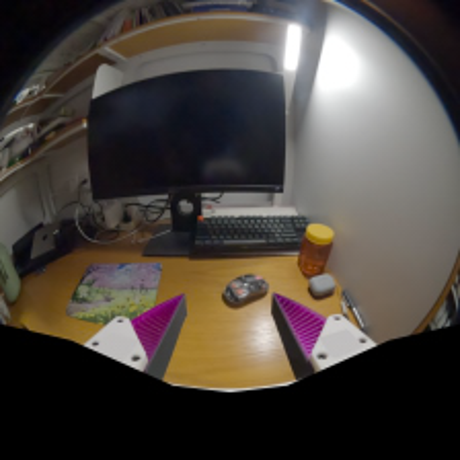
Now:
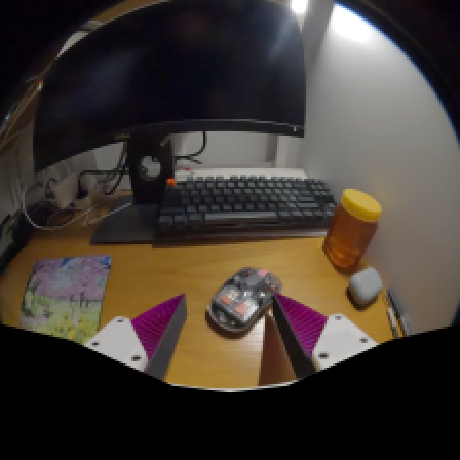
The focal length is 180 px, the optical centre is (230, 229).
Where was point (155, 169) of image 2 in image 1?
[188, 208]
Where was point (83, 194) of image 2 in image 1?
[127, 219]
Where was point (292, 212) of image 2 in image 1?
[277, 239]
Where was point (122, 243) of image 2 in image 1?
[167, 256]
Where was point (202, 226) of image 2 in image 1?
[221, 248]
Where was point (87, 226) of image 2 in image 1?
[136, 244]
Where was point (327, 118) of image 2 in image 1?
[309, 168]
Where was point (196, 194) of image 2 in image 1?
[217, 227]
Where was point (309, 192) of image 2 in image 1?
[291, 225]
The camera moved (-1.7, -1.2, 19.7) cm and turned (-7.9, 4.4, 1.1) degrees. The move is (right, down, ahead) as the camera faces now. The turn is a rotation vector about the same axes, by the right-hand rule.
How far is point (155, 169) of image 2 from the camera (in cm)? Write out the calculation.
In image 1: (188, 208)
Lens distortion: too large to triangulate
Depth ≈ 44.0 cm
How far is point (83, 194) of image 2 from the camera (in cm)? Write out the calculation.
In image 1: (127, 219)
Lens distortion: too large to triangulate
Depth ≈ 39.2 cm
